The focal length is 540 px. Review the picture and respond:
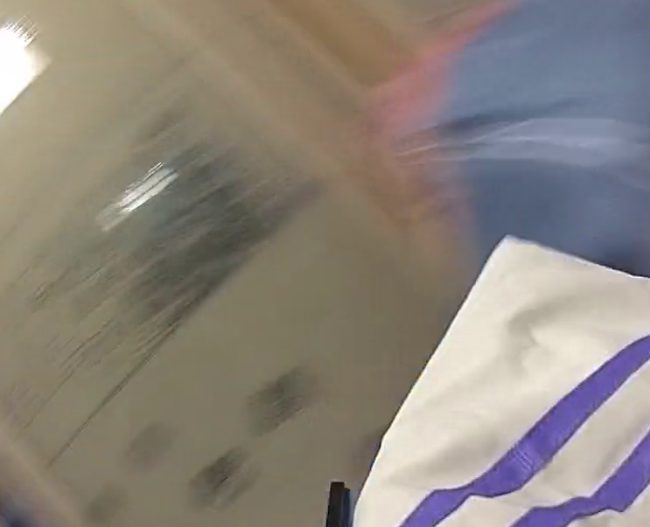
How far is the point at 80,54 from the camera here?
92.4 centimetres

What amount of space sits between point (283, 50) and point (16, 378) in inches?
29.87

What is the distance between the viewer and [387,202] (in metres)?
0.910

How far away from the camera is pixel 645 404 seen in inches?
4.06

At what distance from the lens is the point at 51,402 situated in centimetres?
84.8

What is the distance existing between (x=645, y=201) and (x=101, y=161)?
2.800 ft

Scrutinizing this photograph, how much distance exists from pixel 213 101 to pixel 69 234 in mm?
340

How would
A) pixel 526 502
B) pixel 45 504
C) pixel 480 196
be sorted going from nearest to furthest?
pixel 526 502, pixel 480 196, pixel 45 504

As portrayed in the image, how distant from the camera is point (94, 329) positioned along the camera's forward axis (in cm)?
86.6

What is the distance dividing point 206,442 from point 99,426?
0.197m

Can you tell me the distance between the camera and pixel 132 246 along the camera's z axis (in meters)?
0.885

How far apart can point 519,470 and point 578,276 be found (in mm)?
71

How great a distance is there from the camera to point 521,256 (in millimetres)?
160

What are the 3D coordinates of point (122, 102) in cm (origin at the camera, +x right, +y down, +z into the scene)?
(-37.0, -30.6, 91.4)

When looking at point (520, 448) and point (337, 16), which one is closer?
point (520, 448)

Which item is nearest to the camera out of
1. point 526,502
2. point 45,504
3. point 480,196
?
point 526,502

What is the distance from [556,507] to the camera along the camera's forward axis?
0.089 metres

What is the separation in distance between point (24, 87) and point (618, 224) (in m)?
1.036

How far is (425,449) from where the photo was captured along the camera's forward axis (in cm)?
10.9

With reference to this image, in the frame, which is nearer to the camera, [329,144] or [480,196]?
[480,196]

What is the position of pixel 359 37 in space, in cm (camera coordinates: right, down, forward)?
(5.7, -42.6, 94.4)

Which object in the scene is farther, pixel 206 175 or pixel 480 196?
pixel 206 175

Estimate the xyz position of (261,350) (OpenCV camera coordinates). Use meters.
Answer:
(-0.106, 0.140, 0.874)
